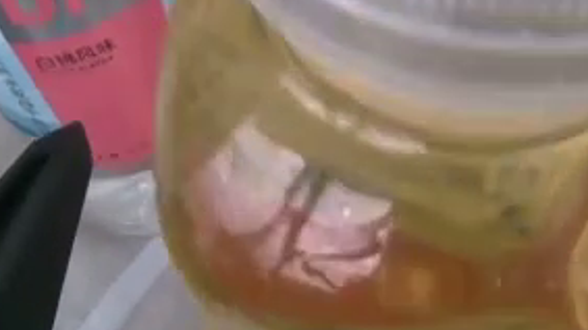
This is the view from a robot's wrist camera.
point (x=152, y=21) z-depth = 5.4 inches
real distance point (x=98, y=272) to point (x=109, y=25) = 4.0 inches
measured depth of point (x=5, y=71) = 5.3 inches
farther one between point (x=98, y=272) and point (x=140, y=55) = Point (x=98, y=272)
proximity winner point (x=75, y=326) vs point (x=109, y=25) = Point (x=109, y=25)
point (x=5, y=71) → point (x=152, y=21) length = 1.2 inches
